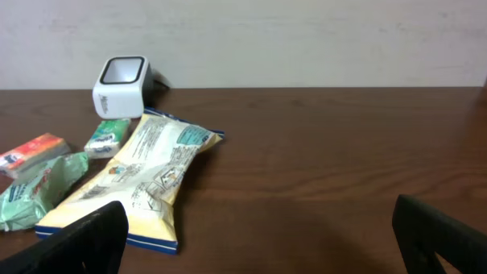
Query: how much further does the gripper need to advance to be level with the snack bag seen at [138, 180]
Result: Approx. 16.4 centimetres.
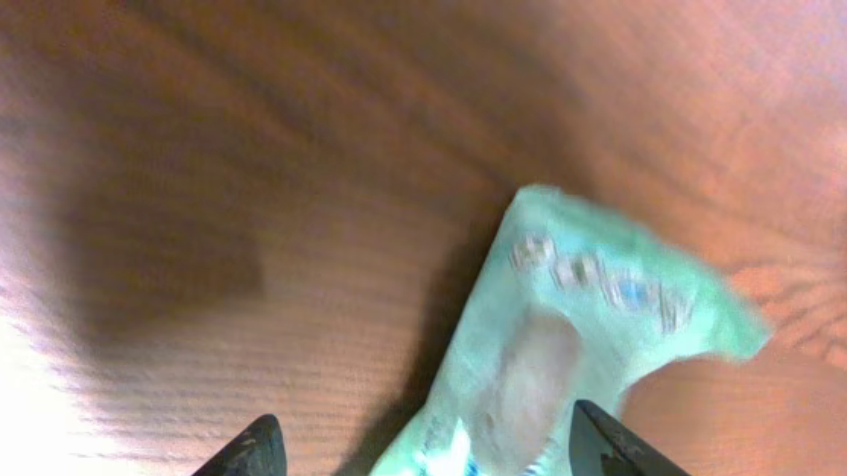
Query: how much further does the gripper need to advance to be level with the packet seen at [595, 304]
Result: Approx. 5.3 centimetres.
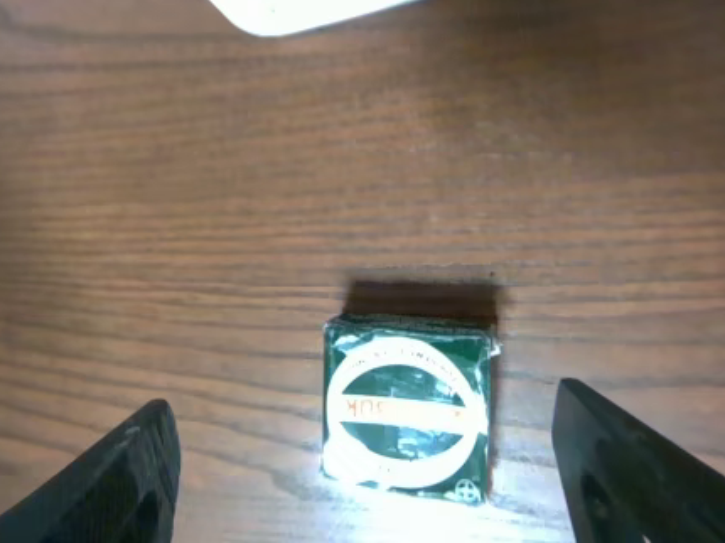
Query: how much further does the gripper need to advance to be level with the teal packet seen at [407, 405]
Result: Approx. 8.2 centimetres.
